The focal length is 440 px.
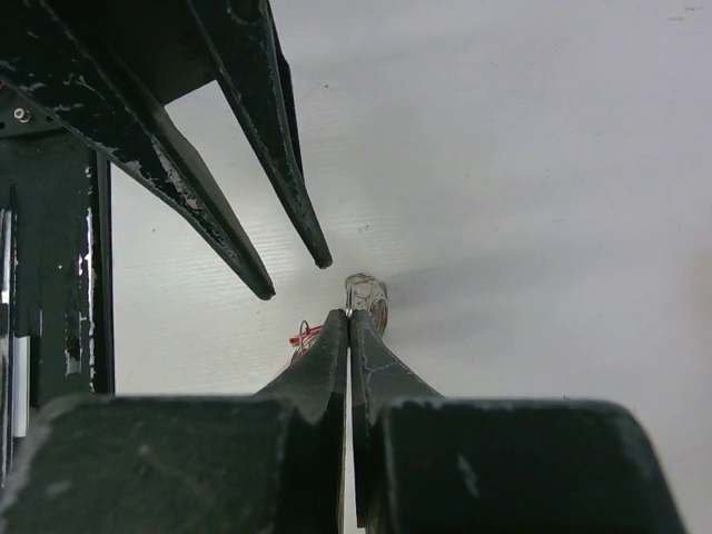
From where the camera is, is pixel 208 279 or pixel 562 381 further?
pixel 208 279

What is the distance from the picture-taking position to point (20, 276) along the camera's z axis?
1.043ft

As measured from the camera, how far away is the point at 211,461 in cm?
3.1

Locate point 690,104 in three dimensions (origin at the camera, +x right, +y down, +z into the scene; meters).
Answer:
(0.242, -0.119, 0.311)

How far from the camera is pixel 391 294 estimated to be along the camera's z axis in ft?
0.985

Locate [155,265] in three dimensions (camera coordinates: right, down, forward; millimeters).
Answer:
(-147, -2, 316)

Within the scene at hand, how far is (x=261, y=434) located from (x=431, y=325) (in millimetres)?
270

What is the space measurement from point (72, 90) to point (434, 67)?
0.291 meters

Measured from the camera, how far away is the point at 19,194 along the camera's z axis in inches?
12.95

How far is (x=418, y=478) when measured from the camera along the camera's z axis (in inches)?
1.19

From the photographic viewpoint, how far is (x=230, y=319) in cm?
30.5

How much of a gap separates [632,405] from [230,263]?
0.908 ft

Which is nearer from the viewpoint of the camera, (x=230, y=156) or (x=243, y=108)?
(x=243, y=108)

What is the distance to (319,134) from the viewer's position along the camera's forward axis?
32.6cm

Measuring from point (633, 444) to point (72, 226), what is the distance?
1.234 feet

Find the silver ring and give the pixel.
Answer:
[368,292]

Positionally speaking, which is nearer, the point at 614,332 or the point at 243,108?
the point at 243,108

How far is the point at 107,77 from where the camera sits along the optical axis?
3.63 inches
